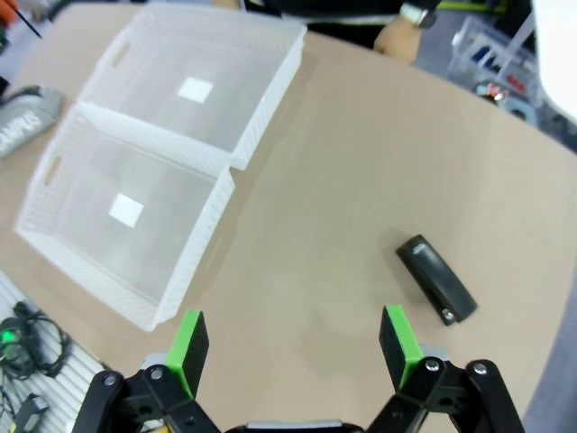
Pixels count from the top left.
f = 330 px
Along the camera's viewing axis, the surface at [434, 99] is 16.7 inches out.
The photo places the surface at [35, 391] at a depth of 20.5 inches.
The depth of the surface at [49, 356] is 21.2 inches.
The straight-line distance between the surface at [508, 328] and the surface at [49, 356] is 33.7 inches.
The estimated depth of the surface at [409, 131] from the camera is 16.5 inches.
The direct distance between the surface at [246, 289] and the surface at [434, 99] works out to 14.7 inches.
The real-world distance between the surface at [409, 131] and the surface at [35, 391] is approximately 36.4 inches.
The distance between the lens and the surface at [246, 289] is 15.7 inches.
